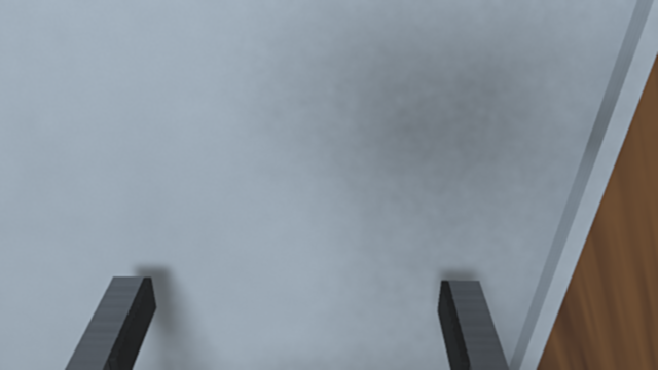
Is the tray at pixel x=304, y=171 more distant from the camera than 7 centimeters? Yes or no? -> yes
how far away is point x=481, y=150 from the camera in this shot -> approx. 16.9 centimeters
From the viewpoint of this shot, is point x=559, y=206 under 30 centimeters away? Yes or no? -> yes
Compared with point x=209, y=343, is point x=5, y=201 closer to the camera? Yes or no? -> yes
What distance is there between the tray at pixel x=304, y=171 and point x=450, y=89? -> approx. 4.7 centimeters
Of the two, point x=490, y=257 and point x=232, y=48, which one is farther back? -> point x=490, y=257
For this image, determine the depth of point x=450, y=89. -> approx. 16.0 centimeters
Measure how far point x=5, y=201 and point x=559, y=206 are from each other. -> approx. 16.8 centimeters
